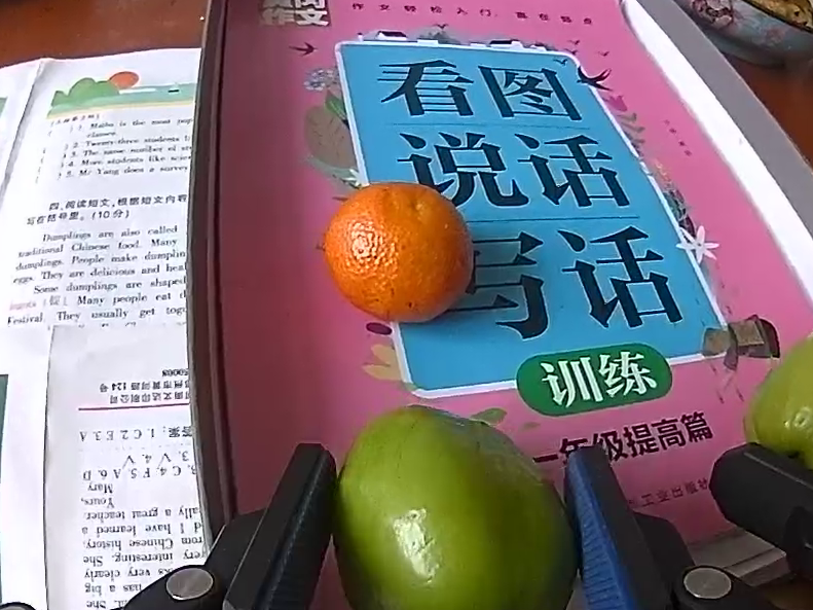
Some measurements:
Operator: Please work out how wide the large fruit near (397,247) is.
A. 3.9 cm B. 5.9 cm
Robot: A. 3.9 cm
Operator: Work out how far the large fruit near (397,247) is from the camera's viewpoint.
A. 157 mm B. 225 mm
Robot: A. 157 mm
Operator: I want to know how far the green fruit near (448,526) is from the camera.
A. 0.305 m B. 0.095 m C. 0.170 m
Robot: B. 0.095 m
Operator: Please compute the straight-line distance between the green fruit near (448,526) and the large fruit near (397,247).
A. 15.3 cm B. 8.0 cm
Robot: B. 8.0 cm
